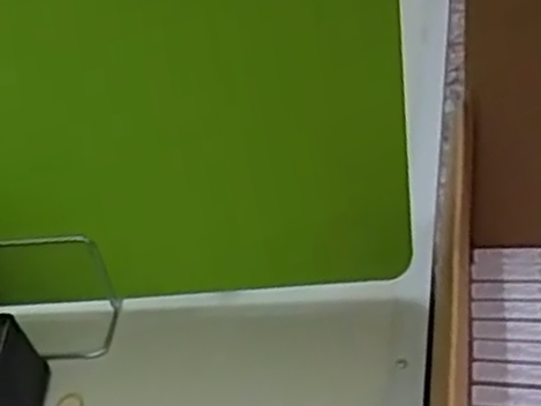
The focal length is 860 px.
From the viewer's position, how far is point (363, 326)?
1.968 feet

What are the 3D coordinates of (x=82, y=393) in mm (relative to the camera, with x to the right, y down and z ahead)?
(-130, 132, 585)

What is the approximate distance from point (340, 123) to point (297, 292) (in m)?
0.15

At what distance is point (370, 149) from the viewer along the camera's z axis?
0.55 meters

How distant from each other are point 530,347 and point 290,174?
21.4 centimetres

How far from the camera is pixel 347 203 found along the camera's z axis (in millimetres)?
569

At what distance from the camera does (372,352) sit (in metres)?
0.58

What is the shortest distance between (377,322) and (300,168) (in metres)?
0.12

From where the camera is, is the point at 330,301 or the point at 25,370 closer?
the point at 25,370

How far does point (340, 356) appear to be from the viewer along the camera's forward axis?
1.918 ft

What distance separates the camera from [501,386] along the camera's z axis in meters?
0.59

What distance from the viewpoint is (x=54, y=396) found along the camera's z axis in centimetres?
58.4

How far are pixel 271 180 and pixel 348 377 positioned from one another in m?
0.14

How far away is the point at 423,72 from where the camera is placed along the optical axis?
34.43 inches

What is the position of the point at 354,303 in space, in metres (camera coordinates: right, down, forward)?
(0.060, 0.073, 0.618)

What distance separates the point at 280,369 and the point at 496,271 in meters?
0.21

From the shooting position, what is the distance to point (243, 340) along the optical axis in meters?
0.61

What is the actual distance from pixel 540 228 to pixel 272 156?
0.26 meters

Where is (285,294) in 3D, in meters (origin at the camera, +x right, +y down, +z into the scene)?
(0.011, 0.068, 0.638)
